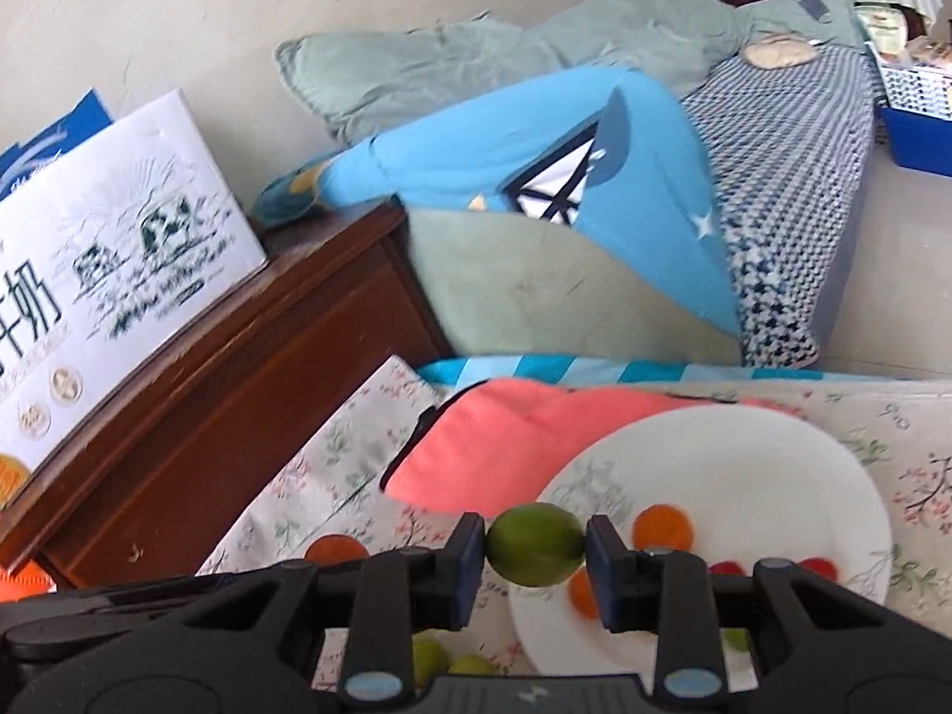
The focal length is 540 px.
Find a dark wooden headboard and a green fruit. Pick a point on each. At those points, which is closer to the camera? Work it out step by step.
Dark wooden headboard: pixel (141, 493), depth ≈ 34.9 cm
Green fruit: pixel (533, 541), depth ≈ 13.1 cm
Compare the depths: 13.1 < 34.9
Closer to the camera: green fruit
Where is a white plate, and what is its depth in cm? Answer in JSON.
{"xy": [764, 482], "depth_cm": 29.1}
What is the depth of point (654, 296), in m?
0.410
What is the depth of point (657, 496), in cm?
31.3
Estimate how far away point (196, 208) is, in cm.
40.1
